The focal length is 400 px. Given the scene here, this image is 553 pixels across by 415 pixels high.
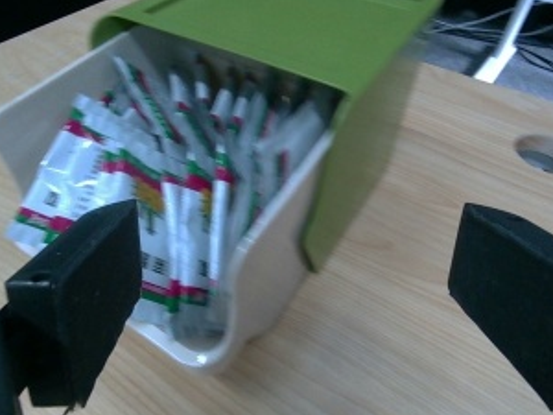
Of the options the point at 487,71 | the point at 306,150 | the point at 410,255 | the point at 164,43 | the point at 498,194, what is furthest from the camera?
the point at 487,71

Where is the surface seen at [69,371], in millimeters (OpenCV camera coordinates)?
(-34, 27, 64)

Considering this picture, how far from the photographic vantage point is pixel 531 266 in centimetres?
7.3

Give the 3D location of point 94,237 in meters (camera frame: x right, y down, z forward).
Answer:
(-0.034, 0.006, 0.074)

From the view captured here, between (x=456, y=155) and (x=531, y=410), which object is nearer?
(x=531, y=410)

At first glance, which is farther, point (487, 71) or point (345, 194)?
point (487, 71)

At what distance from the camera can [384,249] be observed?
26.8cm

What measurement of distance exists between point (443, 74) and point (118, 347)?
0.40 m

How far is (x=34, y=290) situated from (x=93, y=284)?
0.040 feet

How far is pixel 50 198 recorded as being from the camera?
18.4cm

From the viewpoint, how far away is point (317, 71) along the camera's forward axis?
16.9 centimetres

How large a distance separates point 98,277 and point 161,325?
0.334ft

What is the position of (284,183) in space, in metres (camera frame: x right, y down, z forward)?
(0.003, -0.010, 0.176)

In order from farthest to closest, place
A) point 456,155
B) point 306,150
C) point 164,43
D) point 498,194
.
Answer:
point 456,155
point 498,194
point 164,43
point 306,150

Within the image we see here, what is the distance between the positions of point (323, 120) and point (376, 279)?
0.370ft

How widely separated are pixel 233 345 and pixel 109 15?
17.5 centimetres

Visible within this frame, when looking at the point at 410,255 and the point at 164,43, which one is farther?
the point at 410,255

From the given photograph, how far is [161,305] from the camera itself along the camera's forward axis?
17.0 centimetres

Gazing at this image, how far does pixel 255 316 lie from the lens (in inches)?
6.94

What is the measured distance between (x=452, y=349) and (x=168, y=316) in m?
0.16

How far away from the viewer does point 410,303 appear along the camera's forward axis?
0.24m

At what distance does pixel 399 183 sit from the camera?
311 millimetres

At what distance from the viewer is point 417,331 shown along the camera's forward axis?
231mm
